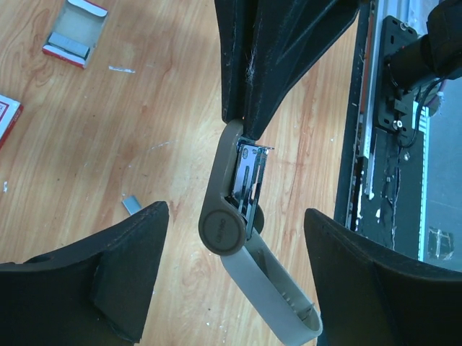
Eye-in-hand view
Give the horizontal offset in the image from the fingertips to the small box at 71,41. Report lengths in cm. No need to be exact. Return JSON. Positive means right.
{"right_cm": -17}
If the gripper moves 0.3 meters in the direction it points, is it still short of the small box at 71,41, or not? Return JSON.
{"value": false}
